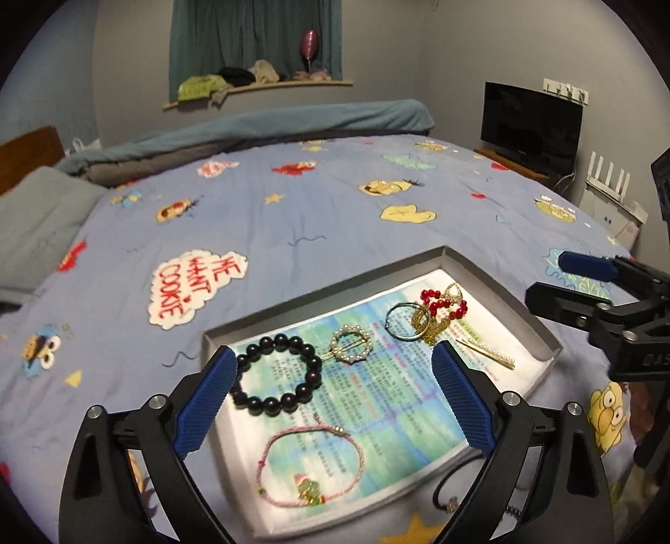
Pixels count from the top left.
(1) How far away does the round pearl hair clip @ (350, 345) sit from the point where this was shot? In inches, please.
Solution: approx. 9.5 in
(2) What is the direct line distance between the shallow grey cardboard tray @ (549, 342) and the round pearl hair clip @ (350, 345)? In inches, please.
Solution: approx. 8.0 in
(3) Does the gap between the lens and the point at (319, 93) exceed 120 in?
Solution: no
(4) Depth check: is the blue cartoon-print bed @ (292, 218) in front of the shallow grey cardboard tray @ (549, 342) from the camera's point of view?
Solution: no
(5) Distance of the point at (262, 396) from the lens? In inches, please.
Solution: approx. 7.9 in
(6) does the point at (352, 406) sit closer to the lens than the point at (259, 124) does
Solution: yes
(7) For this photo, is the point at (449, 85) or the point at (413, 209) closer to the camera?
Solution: the point at (413, 209)
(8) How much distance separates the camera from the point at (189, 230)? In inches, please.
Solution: approx. 17.0 in
